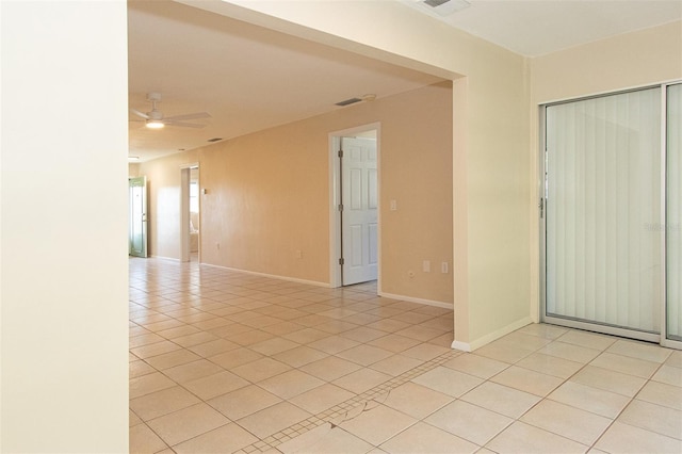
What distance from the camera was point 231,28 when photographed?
308 cm

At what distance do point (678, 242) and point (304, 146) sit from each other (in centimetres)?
442

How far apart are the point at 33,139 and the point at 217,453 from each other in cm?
148

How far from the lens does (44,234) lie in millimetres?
1461

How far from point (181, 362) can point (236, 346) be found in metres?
0.46

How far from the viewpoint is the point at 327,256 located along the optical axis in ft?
19.5

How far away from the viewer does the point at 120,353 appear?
1.62 metres

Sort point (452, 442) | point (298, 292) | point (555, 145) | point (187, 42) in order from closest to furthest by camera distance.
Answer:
point (452, 442) → point (187, 42) → point (555, 145) → point (298, 292)

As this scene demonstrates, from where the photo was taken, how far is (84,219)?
154 centimetres

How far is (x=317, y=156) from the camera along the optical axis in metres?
6.02

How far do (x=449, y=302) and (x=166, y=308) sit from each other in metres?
3.10

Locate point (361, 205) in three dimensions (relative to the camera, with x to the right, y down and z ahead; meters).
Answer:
(0.29, -0.31, 6.21)

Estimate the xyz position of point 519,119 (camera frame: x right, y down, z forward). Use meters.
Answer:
(1.57, -0.94, 3.85)

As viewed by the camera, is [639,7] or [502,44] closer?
[639,7]

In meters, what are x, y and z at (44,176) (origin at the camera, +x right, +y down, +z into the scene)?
(-0.99, -0.17, 1.46)

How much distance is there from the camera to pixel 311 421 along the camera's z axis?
2252 mm

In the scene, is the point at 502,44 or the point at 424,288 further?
the point at 424,288

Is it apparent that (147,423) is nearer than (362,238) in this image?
Yes

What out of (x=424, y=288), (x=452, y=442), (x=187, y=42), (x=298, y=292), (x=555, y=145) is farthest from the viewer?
(x=298, y=292)

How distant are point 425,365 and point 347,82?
2838 mm

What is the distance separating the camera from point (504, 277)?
12.1 feet

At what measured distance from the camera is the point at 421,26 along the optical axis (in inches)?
115

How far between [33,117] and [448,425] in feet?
7.14
